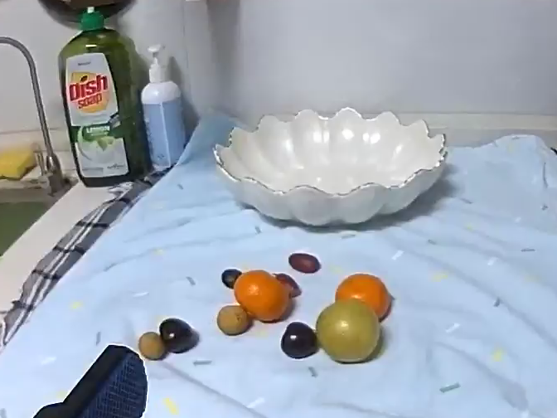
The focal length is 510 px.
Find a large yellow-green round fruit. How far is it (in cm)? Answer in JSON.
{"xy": [348, 331], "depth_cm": 36.7}
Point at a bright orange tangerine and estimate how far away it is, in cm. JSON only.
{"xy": [261, 295], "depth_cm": 41.3}
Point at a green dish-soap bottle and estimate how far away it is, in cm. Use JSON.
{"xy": [99, 105], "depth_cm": 64.4}
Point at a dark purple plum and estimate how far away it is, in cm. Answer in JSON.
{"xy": [178, 336], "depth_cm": 38.5}
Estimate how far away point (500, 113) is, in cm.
77.4
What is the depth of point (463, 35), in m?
0.721
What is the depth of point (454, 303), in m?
0.443
